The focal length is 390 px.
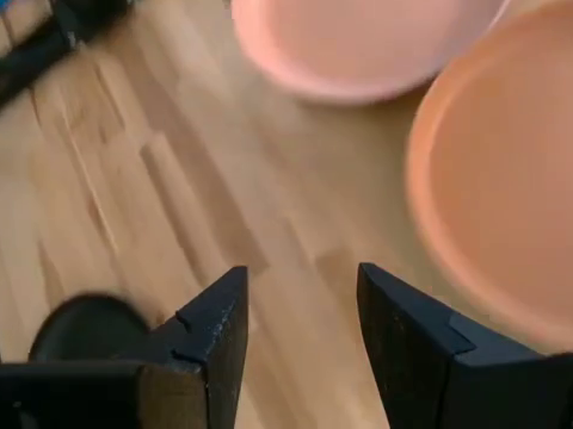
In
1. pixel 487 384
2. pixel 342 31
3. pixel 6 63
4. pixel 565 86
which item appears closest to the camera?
pixel 487 384

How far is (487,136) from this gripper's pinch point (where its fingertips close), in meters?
0.178

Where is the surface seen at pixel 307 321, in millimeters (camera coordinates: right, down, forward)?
(21, 112, 407)

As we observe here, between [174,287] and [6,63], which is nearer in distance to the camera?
[174,287]

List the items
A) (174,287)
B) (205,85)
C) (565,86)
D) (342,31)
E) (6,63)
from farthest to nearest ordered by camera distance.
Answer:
(6,63)
(205,85)
(174,287)
(342,31)
(565,86)

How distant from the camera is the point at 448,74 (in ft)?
0.777

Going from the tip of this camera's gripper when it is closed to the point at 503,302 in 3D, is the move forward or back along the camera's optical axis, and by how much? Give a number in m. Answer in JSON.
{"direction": "forward", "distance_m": 0.100}

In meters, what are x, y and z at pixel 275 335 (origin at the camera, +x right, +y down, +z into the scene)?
(-0.013, 0.129, 0.414)

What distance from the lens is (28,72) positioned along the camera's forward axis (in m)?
0.576

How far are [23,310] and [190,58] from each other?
16.43 inches

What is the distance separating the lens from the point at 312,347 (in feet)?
1.316

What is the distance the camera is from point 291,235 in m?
0.429

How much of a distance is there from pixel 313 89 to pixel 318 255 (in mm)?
188

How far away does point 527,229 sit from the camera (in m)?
0.217

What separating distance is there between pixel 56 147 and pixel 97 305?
25.4 cm

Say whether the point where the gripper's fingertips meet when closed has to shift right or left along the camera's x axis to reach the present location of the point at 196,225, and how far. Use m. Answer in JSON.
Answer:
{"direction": "left", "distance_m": 0.114}

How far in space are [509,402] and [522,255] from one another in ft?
0.629

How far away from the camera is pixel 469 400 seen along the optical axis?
0.058 m

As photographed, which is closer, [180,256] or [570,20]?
[570,20]

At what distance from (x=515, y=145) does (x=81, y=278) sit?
502mm

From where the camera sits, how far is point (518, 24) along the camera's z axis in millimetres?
229

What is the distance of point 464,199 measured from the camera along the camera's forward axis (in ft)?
0.752

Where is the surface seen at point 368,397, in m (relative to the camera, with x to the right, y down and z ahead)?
(0.079, 0.177, 0.378)

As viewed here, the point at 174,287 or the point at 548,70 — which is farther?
the point at 174,287

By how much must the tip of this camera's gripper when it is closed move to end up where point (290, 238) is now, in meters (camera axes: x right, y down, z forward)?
(-0.001, 0.008, 0.319)

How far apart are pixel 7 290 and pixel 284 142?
450 millimetres

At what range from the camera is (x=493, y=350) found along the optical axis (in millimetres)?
63
